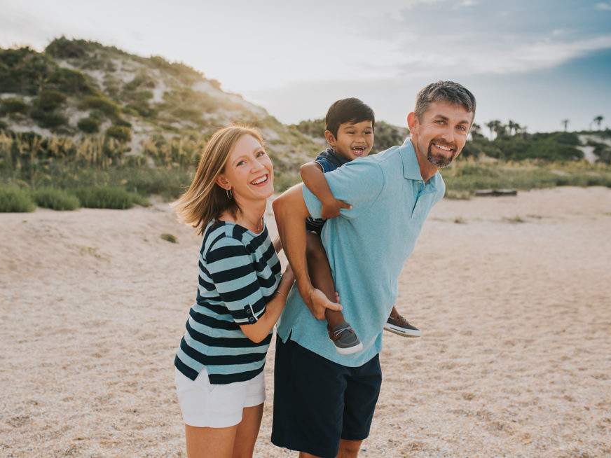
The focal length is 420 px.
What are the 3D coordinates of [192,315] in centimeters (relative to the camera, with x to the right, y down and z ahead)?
(-48, 37, 176)

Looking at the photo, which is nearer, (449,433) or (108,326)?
(449,433)

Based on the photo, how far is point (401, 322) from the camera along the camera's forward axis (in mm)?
2759

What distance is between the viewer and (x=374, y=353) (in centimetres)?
184

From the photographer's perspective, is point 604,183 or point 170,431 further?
point 604,183

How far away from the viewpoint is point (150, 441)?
298cm

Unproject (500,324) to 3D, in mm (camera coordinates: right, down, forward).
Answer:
(2707, 1328, 5817)

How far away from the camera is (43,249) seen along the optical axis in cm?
747

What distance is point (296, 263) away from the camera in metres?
1.68

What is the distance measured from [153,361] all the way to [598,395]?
435 centimetres

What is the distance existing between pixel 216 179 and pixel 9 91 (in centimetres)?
2518

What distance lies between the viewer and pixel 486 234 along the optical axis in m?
12.5

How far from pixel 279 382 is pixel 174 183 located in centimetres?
1252

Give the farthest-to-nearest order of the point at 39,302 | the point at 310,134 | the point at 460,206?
the point at 310,134, the point at 460,206, the point at 39,302

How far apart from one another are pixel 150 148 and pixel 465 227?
1323 cm

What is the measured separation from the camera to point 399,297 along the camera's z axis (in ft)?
22.4

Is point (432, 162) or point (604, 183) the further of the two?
point (604, 183)

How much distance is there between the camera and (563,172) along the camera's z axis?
32537 mm

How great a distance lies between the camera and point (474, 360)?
467 centimetres

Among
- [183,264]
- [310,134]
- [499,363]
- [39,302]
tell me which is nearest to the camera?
[499,363]

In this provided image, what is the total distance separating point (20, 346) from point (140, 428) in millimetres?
2234

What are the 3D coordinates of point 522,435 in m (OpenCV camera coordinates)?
(1.69, 1.61, 3.27)

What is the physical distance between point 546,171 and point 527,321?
30429 millimetres
